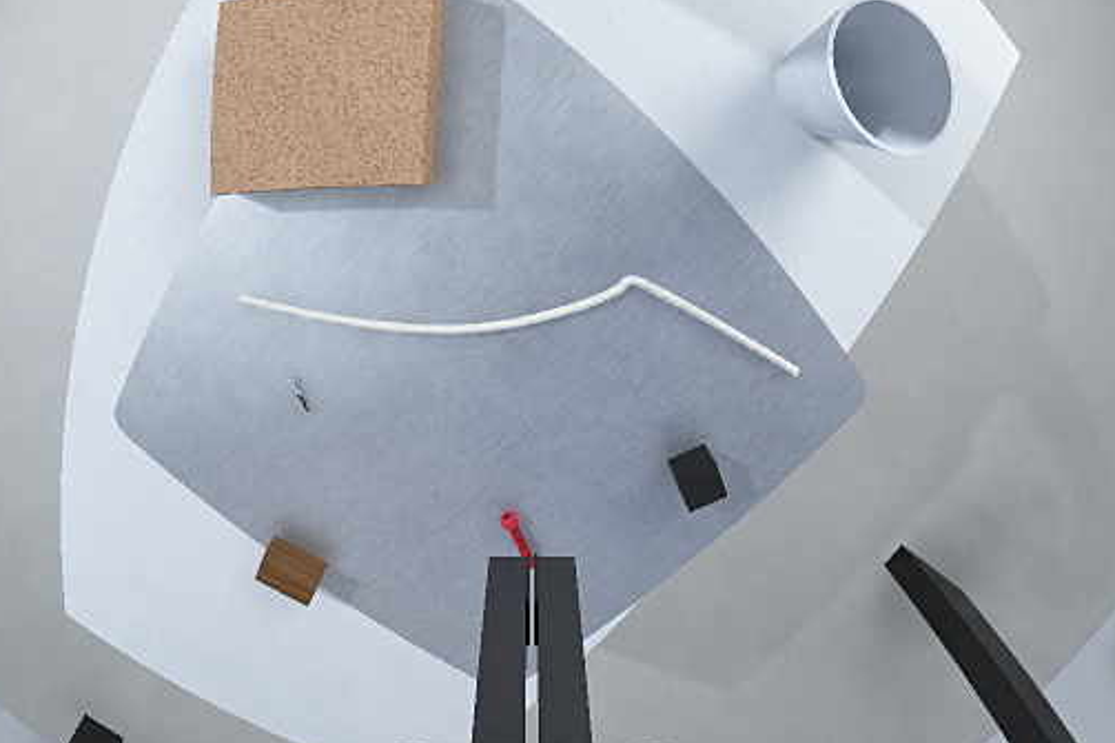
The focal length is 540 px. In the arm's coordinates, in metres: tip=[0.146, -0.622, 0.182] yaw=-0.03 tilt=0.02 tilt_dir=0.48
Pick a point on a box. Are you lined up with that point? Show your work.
Box: at (326, 87)
Going straight down, the gripper lands at: (526, 328)
Offset right in the picture ≈ -0.107 m
Offset up in the picture ≈ 0.147 m
Picture right, in the arm's axes = (cos(yaw), sin(yaw)) = (cos(-0.03), sin(-0.03)) = (1.000, -0.030)
Picture up, in the arm's axes = (-sin(yaw), cos(yaw)) = (0.030, 1.000)
Move = offset right * picture right + offset up * picture up = -0.107 * (1.000, -0.030) + 0.147 * (0.030, 1.000) = (-0.103, 0.150) m
Target = tip + move = (0.146, -0.622) + (-0.103, 0.150) = (0.043, -0.472) m
Length of the move = sqrt((-0.103)^2 + 0.150^2) = 0.182 m
Lined up (within 0.02 m)? 0.182 >= 0.02, so no
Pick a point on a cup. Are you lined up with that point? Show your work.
Cup: at (872, 78)
Going straight down, the gripper lands at: (526, 328)
Offset right in the picture ≈ 0.211 m
Offset up in the picture ≈ 0.175 m
Picture right, in the arm's axes = (cos(yaw), sin(yaw)) = (cos(-0.03), sin(-0.03)) = (1.000, -0.030)
Picture up, in the arm's axes = (-sin(yaw), cos(yaw)) = (0.030, 1.000)
Move = offset right * picture right + offset up * picture up = 0.211 * (1.000, -0.030) + 0.175 * (0.030, 1.000) = (0.216, 0.169) m
Target = tip + move = (0.146, -0.622) + (0.216, 0.169) = (0.362, -0.453) m
Length of the move = sqrt(0.216^2 + 0.169^2) = 0.274 m
Lined up (within 0.02 m)? 0.274 >= 0.02, so no
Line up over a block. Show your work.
Block: at (291, 571)
Going straight down, the gripper lands at: (526, 328)
Offset right in the picture ≈ -0.183 m
Offset up in the picture ≈ -0.179 m
Picture right, in the arm's axes = (cos(yaw), sin(yaw)) = (cos(-0.03), sin(-0.03)) = (1.000, -0.030)
Picture up, in the arm's axes = (-sin(yaw), cos(yaw)) = (0.030, 1.000)
Move = offset right * picture right + offset up * picture up = -0.183 * (1.000, -0.030) + (-0.179) * (0.030, 1.000) = (-0.188, -0.174) m
Target = tip + move = (0.146, -0.622) + (-0.188, -0.174) = (-0.042, -0.796) m
Length of the move = sqrt((-0.188)^2 + (-0.174)^2) = 0.256 m
Lined up already (within 0.02 m)? 0.256 >= 0.02, so no
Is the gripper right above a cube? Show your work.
Cube: at (697, 477)
Going straight down, the gripper lands at: (526, 328)
Offset right in the picture ≈ 0.111 m
Offset up in the picture ≈ -0.092 m
Picture right, in the arm's axes = (cos(yaw), sin(yaw)) = (cos(-0.03), sin(-0.03)) = (1.000, -0.030)
Picture up, in the arm's axes = (-sin(yaw), cos(yaw)) = (0.030, 1.000)
Move = offset right * picture right + offset up * picture up = 0.111 * (1.000, -0.030) + (-0.092) * (0.030, 1.000) = (0.108, -0.095) m
Target = tip + move = (0.146, -0.622) + (0.108, -0.095) = (0.254, -0.717) m
Length of the move = sqrt(0.108^2 + (-0.095)^2) = 0.144 m
Lined up (within 0.02 m)? 0.144 >= 0.02, so no
